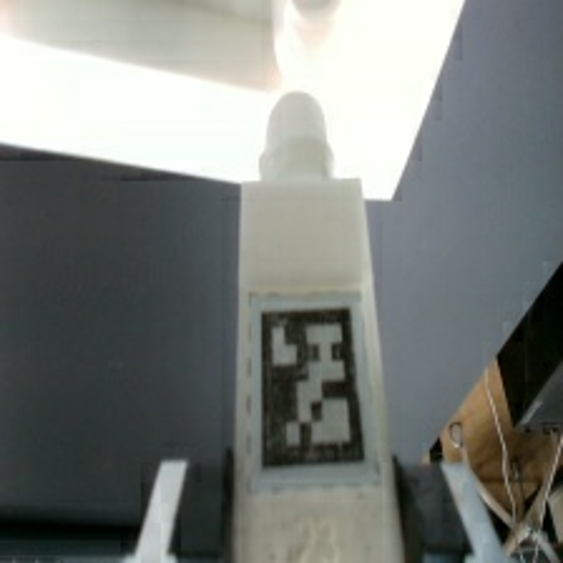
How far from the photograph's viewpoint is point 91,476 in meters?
0.36

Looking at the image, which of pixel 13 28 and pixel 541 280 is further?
pixel 541 280

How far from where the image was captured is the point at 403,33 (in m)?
0.14

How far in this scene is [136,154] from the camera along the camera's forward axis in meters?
0.15

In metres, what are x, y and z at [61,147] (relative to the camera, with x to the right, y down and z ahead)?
(-0.084, -0.027, 0.149)

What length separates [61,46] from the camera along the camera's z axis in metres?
0.13

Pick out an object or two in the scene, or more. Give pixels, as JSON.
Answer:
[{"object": "leg", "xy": [307, 327]}]

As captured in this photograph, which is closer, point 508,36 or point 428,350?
point 508,36

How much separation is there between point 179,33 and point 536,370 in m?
1.00

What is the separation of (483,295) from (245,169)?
0.19 metres

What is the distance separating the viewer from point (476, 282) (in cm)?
25.9

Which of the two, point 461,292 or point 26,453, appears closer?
point 461,292

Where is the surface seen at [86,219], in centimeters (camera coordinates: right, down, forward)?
(-10.4, -1.7, 20.9)

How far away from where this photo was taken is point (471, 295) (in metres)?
0.27

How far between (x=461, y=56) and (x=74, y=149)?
0.16 m

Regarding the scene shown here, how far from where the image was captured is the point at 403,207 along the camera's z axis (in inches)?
8.74

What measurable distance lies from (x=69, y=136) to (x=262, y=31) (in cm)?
7.6

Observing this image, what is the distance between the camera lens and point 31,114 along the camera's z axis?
5.59 inches
